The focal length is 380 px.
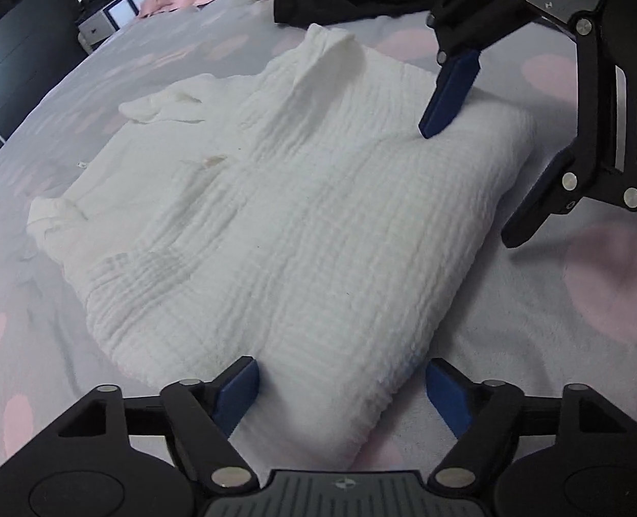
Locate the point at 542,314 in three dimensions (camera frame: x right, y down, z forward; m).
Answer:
(0.103, 0.025, 0.153)

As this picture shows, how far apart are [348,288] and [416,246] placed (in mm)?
33

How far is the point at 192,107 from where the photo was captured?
0.366m

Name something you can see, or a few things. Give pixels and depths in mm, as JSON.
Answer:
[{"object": "white crinkled garment", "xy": [290, 220], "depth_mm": 184}]

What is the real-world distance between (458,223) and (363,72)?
0.468 feet

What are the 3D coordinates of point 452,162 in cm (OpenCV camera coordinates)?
(6.1, -4.5, 16.6)

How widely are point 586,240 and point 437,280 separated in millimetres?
94

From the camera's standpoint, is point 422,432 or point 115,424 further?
point 422,432

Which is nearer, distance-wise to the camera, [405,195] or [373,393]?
[373,393]

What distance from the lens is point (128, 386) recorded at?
20.7cm

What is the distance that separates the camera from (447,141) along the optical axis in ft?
0.588

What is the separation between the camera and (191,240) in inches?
8.28

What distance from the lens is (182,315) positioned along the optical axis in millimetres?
174

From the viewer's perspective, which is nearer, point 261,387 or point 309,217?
point 261,387

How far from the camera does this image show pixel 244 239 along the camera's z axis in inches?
7.60

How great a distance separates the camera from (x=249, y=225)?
19.7cm

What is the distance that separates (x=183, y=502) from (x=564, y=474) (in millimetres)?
66

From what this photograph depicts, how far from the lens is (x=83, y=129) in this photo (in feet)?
1.830
